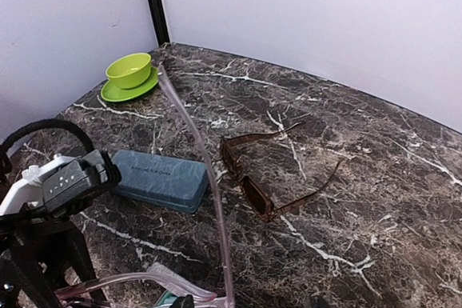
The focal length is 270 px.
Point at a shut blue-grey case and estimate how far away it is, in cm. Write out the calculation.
Location: (156, 179)
Edge pixels: (153, 204), (161, 156)
Apparent size = √((161 - 153)² + (204 - 156)²) = 49 px
True size ≈ 7.1 cm
Distance = focal length · true size / apparent size = 270 · 7.1 / 49 = 39.1 cm
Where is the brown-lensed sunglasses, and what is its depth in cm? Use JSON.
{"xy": [256, 198], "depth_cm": 35.6}
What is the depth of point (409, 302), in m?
0.27
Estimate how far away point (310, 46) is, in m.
0.57
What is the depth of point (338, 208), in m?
0.36
